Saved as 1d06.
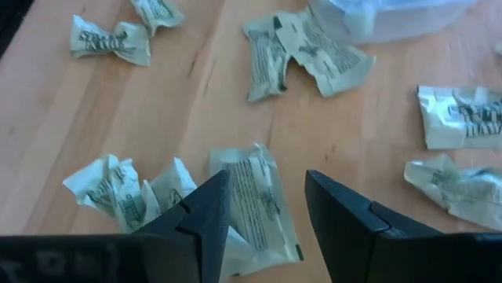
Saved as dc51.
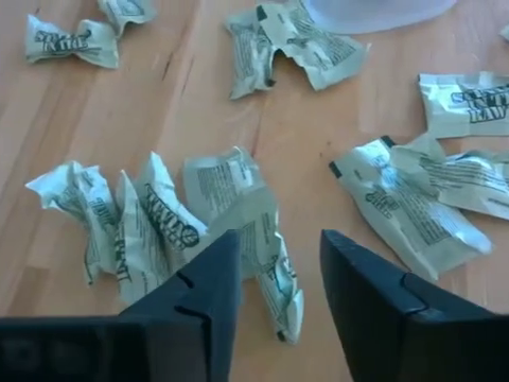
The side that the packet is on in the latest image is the right.
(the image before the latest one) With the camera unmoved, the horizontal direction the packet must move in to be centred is right.
